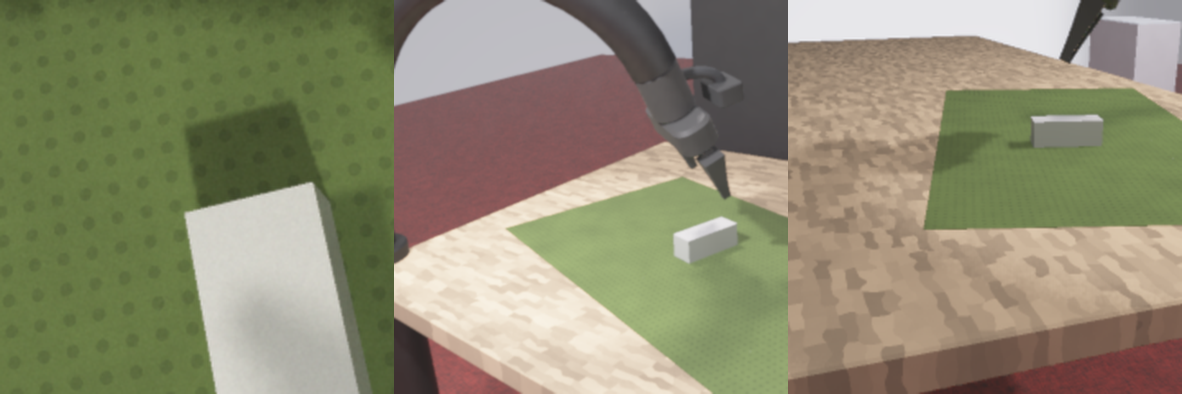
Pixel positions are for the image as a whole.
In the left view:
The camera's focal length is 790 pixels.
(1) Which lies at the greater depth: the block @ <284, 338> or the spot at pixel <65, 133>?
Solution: The spot at pixel <65, 133>
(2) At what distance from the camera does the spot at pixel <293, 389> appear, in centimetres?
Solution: 17.3 centimetres
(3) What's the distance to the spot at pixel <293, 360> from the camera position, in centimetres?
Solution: 17.4 centimetres
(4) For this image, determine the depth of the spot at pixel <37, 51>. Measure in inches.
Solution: 9.4 inches
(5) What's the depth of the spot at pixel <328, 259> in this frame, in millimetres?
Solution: 175 millimetres
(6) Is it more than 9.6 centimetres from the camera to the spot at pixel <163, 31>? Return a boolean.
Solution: True
